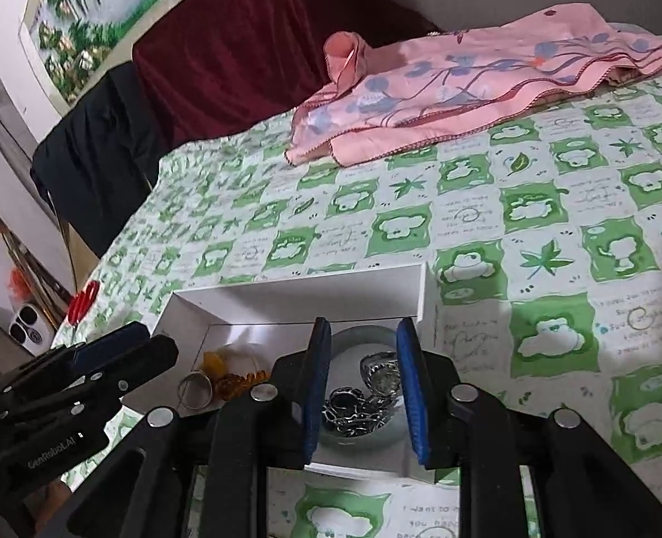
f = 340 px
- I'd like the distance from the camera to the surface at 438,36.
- 18.9 in.
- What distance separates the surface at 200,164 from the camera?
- 22.2 in.
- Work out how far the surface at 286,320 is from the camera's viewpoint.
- 8.6 in.
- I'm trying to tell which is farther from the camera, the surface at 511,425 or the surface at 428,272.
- The surface at 428,272.
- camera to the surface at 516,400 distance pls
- 5.1 in.
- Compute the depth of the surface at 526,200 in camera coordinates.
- 7.7 in.
